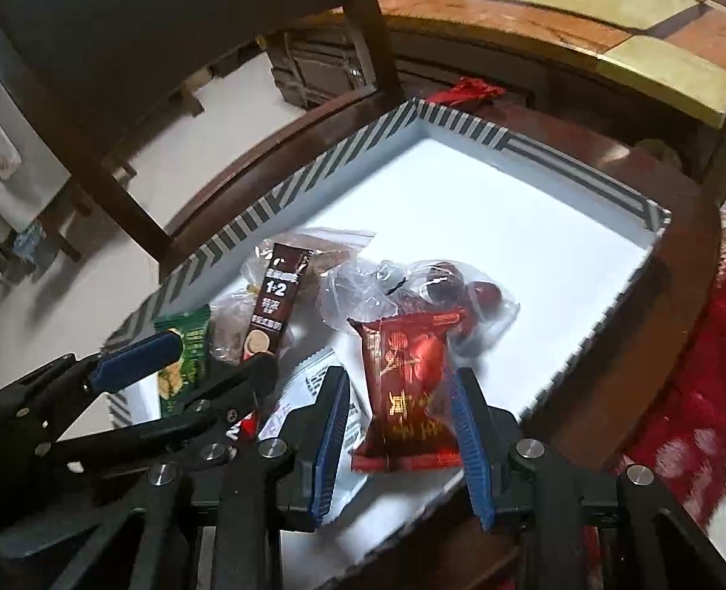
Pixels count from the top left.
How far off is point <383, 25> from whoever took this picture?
32.8 cm
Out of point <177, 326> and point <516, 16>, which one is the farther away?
Point <516, 16>
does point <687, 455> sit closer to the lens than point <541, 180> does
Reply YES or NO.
YES
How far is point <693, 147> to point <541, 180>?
28.1 cm
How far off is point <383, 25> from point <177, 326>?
35.5 cm
